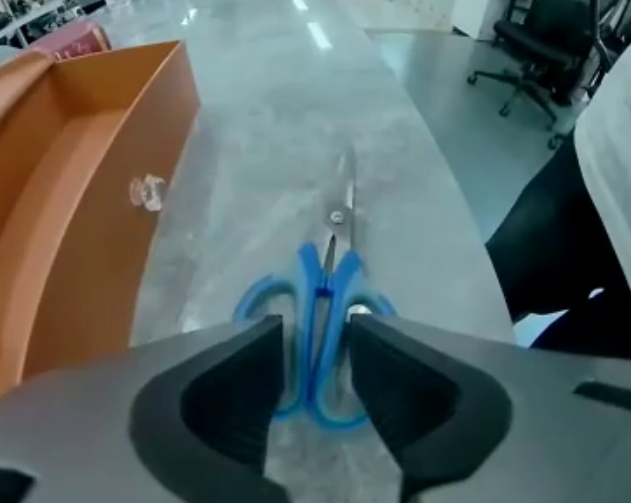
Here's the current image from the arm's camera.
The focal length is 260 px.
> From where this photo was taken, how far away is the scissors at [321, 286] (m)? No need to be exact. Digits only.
0.13
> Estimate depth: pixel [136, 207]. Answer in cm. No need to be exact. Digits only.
12
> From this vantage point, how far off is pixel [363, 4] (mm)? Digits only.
2314
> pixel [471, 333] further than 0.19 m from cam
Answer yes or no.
No.
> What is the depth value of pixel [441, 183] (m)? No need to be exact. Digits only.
0.16
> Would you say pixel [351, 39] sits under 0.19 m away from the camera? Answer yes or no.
No.
